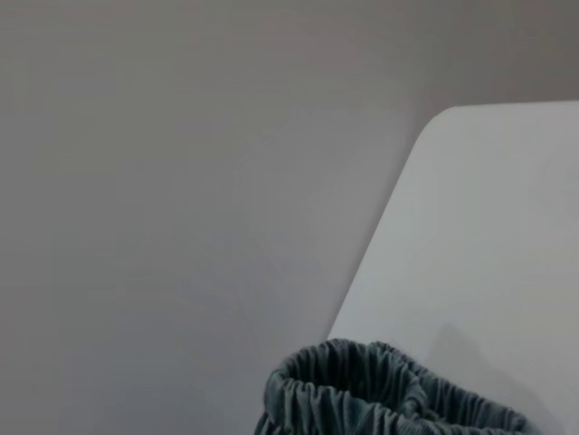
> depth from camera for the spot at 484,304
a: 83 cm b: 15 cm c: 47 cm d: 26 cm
d: 26 cm
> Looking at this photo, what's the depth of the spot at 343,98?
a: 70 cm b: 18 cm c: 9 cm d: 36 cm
d: 36 cm
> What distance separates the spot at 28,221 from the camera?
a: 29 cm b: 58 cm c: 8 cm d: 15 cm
a: 29 cm
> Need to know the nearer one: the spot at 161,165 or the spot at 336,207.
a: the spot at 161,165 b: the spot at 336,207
a: the spot at 161,165
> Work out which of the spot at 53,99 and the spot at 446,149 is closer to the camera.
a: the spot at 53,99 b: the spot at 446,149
a: the spot at 53,99
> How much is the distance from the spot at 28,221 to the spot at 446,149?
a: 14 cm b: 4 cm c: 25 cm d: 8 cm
c: 25 cm
